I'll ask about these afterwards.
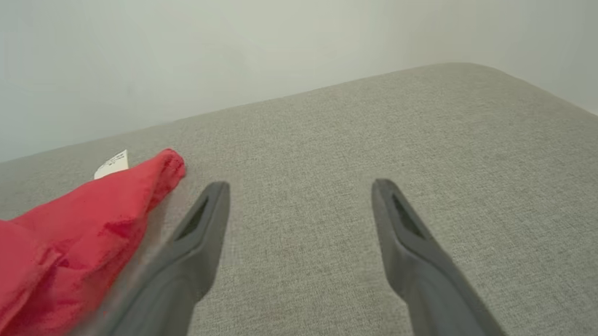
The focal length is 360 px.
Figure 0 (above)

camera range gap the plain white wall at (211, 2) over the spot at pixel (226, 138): 0.19 m
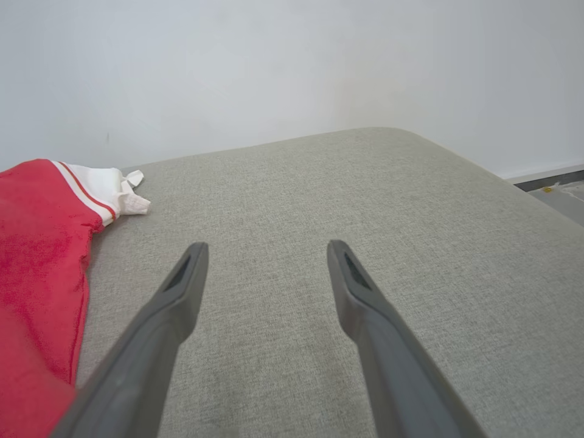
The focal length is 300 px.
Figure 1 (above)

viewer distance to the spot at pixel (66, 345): 0.16 m
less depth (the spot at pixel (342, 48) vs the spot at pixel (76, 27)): the spot at pixel (76, 27)
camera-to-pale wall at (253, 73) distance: 0.55 m
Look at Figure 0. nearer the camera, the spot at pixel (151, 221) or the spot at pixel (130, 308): the spot at pixel (130, 308)
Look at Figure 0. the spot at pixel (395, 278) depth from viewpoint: 0.09 m
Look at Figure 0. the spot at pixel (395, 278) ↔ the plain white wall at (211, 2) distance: 0.54 m
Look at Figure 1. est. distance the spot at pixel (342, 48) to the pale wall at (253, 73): 0.17 m
